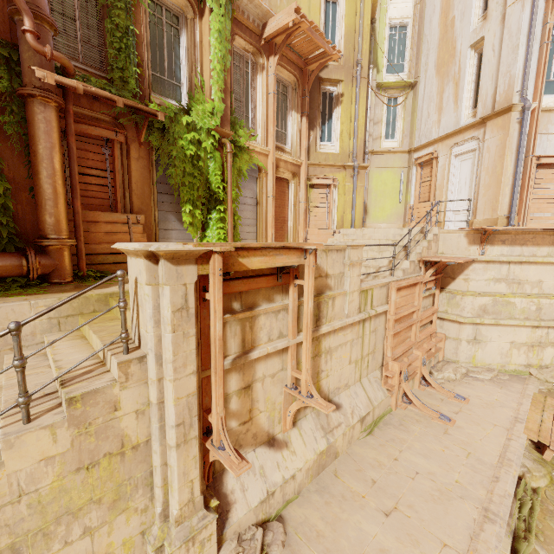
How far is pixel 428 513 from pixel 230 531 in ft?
11.2

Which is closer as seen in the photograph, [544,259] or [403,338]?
[403,338]

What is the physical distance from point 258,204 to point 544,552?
1153 centimetres

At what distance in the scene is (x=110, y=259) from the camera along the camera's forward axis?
7.26 metres

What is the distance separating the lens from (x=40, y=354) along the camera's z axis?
4195 millimetres

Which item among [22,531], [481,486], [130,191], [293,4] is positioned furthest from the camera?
[293,4]

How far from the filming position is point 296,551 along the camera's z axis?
13.7 ft

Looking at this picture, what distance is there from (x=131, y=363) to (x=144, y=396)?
470 mm

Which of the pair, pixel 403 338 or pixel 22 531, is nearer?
pixel 22 531

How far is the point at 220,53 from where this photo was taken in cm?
857

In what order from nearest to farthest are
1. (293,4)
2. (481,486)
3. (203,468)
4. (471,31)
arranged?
(203,468) → (481,486) → (293,4) → (471,31)

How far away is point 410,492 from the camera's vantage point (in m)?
5.18

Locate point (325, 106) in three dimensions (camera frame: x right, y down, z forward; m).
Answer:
(2.35, -8.19, 13.34)

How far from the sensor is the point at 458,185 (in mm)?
13172

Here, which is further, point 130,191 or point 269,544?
point 130,191

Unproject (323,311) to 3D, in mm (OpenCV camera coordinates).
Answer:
(957, 707, 5727)

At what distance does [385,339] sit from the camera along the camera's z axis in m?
7.66

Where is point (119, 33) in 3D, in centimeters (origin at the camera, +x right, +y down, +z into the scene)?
(-386, -599, 681)

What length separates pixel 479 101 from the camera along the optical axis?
12031mm

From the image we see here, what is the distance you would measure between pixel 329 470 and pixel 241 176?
9580 mm

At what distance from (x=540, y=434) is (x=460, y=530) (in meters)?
4.15

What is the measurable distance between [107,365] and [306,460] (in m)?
4.01

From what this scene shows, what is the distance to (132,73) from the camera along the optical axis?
23.4 feet
